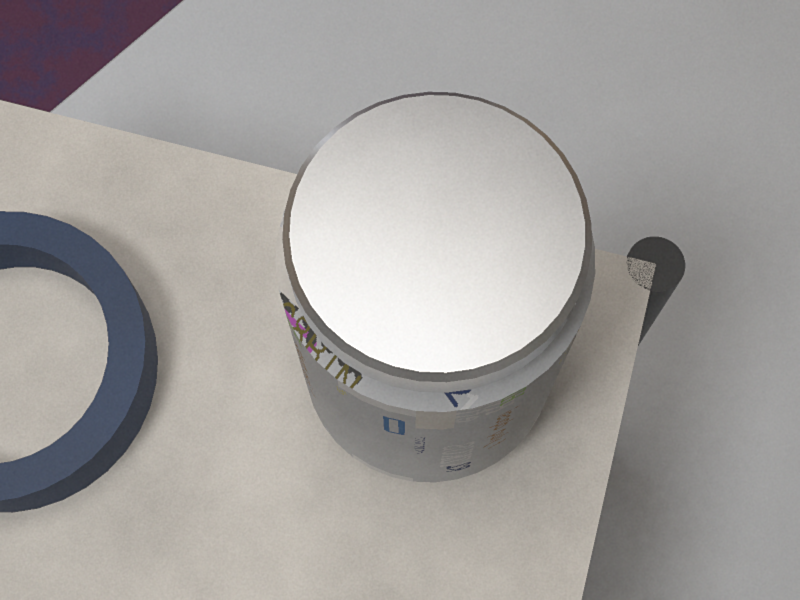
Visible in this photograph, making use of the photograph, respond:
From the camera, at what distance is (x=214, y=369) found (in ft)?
1.496

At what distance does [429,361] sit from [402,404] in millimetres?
21

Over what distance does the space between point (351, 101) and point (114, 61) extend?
0.488 feet

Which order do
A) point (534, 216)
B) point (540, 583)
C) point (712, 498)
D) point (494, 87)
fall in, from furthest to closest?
point (494, 87) > point (712, 498) > point (540, 583) > point (534, 216)

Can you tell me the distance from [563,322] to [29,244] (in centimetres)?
20.8

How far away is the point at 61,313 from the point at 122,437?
0.185ft

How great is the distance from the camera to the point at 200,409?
1.482ft

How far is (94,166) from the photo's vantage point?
0.479m

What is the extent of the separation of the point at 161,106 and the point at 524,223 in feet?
1.654

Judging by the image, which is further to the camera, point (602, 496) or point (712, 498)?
point (712, 498)

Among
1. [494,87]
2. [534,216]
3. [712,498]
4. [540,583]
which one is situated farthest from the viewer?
[494,87]

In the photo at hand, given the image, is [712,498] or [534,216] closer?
[534,216]

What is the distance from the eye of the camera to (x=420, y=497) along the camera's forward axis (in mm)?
442

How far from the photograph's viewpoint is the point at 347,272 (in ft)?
1.065

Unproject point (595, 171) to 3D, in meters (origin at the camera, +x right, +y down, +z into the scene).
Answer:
(0.117, -0.077, 0.777)

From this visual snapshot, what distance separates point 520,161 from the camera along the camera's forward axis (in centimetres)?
33.4

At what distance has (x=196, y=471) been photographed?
0.445 m

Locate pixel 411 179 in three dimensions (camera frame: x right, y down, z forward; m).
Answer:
(0.003, -0.031, 0.332)

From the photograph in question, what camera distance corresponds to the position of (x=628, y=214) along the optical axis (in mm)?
769

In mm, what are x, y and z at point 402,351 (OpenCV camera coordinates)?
(1, 13, 318)

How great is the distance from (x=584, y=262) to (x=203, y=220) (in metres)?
0.189

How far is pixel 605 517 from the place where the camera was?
0.715 m
